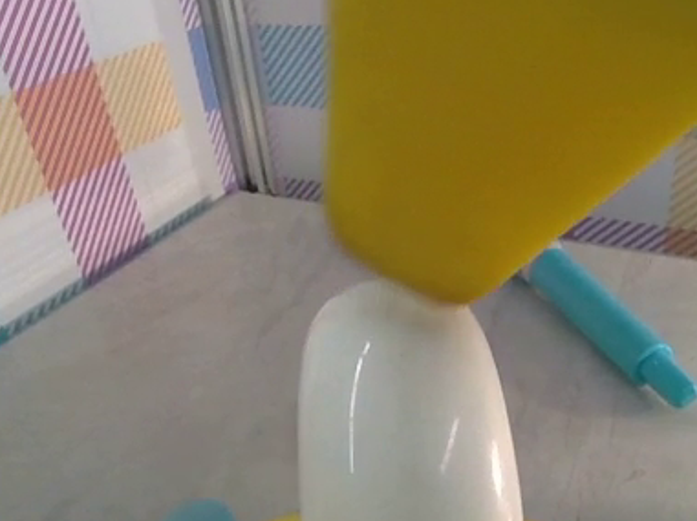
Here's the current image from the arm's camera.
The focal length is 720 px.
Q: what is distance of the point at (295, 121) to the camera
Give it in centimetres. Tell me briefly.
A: About 83.0 centimetres.
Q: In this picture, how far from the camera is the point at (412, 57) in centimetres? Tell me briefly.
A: The point at (412, 57) sits about 4.9 centimetres away.
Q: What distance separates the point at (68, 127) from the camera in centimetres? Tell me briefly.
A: About 66.3 centimetres.
